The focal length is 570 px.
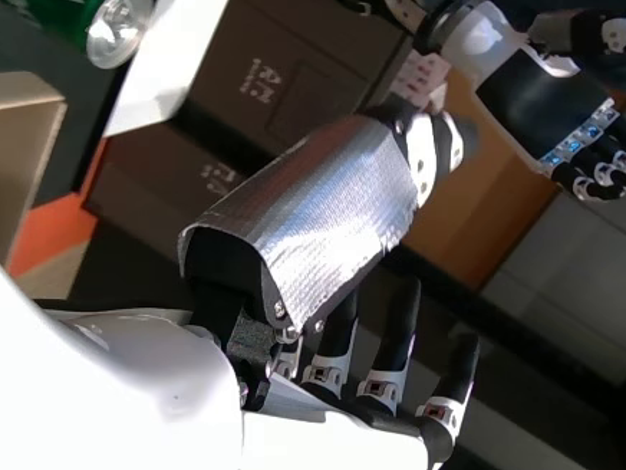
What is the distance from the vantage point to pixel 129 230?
2.448 metres

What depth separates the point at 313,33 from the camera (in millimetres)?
1829

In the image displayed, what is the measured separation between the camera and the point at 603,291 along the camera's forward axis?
2.357 meters

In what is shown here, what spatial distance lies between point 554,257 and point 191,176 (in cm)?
155.3

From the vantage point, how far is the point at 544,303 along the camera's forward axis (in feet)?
8.055

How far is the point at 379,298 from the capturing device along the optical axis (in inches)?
91.19

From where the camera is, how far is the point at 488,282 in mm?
2476

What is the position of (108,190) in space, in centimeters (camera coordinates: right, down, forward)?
(-83.1, -18.2, 238.0)

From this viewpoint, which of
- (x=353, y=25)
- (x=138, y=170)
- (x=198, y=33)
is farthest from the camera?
(x=138, y=170)

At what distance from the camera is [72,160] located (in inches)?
25.33

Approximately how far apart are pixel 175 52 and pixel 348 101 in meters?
1.245

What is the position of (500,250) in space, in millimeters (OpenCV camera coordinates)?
(815, 68, 2392)

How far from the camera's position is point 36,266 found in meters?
2.369

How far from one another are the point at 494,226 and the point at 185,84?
1.830 metres

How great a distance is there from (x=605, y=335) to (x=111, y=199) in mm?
2227

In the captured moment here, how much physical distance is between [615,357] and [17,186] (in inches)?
104.55

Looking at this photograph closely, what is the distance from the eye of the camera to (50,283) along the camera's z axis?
2.611m

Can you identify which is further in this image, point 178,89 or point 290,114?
point 290,114

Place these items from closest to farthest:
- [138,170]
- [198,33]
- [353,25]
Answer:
1. [198,33]
2. [353,25]
3. [138,170]

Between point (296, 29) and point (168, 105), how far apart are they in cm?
116.6

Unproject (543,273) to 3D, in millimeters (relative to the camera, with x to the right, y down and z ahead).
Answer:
(1015, 170, 2403)

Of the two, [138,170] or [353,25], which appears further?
[138,170]

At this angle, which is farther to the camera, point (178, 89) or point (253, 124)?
point (253, 124)
